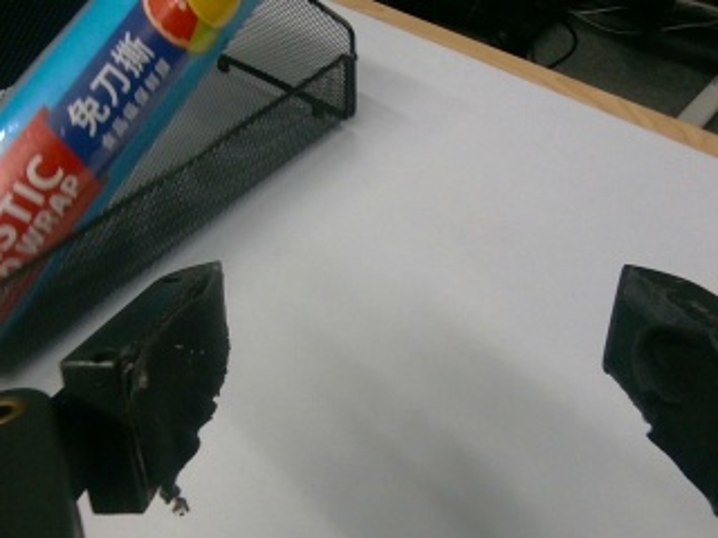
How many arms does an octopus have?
An octopus has eight arms.
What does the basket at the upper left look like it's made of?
It looks like it's made of metal mesh.
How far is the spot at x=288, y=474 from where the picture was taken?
Roughly 21.1 centimeters
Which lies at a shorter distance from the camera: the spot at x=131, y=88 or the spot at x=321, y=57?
The spot at x=131, y=88
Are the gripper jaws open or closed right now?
The gripper is open, with a wide gap between its jaws.
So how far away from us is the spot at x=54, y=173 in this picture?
Roughly 22.0 centimeters
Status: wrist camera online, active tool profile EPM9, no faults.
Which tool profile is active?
EPM9
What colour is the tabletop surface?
White, with a light wood-coloured edge.
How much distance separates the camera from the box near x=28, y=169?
Roughly 21.5 centimeters
